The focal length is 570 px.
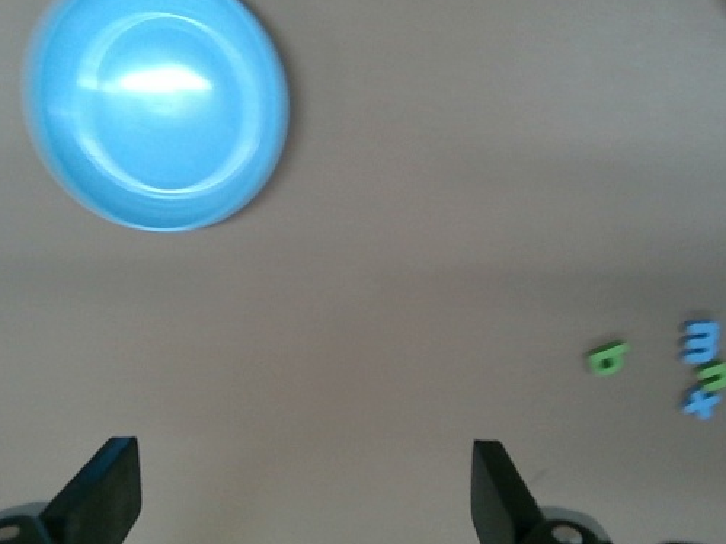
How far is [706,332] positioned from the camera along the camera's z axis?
49.6cm

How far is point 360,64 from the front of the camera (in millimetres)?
437

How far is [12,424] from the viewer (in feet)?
1.722

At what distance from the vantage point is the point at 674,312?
497 mm

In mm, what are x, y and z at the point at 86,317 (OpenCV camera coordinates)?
(-248, 41, 495)

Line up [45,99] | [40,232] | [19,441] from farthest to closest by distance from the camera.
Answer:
[19,441] > [40,232] > [45,99]

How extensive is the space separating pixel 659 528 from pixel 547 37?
1.536 feet

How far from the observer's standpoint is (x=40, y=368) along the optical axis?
509 mm

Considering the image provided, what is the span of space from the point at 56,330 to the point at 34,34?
0.252 m

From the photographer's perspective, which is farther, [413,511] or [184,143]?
[413,511]

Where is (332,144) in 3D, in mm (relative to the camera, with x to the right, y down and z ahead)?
(-25, -103, 454)

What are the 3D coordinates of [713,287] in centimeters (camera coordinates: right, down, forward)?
(29.9, 1.3, 49.1)

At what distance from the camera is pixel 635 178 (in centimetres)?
46.2

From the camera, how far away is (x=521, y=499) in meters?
0.121

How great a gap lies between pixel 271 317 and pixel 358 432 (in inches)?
5.38

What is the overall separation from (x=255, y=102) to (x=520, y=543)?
39.0 cm

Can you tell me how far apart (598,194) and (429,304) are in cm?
16.5

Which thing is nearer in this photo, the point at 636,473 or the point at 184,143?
the point at 184,143

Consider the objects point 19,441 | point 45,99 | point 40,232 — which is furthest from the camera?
point 19,441

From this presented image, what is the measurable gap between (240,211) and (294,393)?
17.3cm

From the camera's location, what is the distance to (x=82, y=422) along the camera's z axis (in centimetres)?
52.4

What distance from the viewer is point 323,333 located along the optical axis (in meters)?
0.499

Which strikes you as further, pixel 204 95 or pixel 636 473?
pixel 636 473
